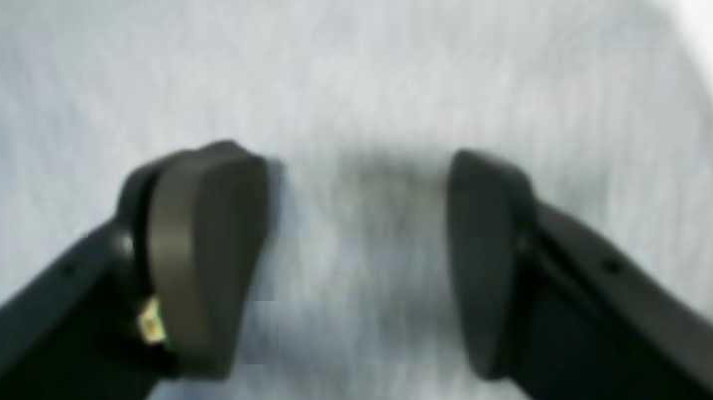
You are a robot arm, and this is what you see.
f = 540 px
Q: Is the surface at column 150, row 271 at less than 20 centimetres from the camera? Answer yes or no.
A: yes
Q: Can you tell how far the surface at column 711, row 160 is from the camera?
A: 12.2 centimetres
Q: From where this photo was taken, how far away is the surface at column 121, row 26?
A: 16.1 centimetres
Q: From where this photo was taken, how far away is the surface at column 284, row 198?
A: 14.0 centimetres
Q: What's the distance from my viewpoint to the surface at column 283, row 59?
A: 14.8 centimetres
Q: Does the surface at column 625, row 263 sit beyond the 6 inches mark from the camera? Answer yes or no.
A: no
